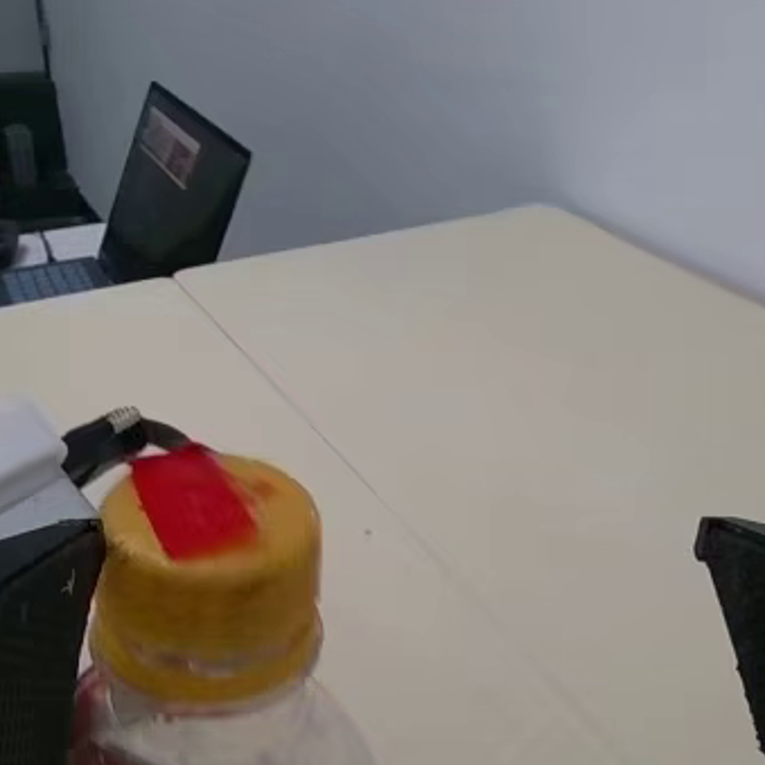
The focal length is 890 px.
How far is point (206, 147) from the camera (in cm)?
88.4
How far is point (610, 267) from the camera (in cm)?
72.0
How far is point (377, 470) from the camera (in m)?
0.484
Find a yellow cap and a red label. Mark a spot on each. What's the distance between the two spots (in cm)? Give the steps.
Yellow cap: pixel (215, 628), depth: about 10.5 cm
Red label: pixel (195, 506), depth: about 11.1 cm
Gap across the image: about 1.4 cm
Depth gap = 11.1 - 10.5 = 0.6 cm
Total distance = sqrt(gap across the image^2 + depth gap^2) = sqrt(1.4^2 + 0.6^2) = 1.5 cm
